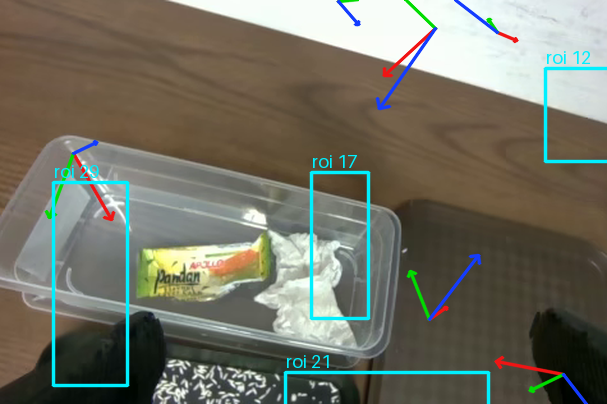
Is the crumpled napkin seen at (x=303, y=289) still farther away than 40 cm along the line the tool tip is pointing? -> No.
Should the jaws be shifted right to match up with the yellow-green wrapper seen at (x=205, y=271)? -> No.
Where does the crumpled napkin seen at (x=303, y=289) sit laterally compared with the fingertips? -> Left 4 cm.
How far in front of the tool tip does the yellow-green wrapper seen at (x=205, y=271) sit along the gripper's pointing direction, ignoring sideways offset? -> 26 cm.
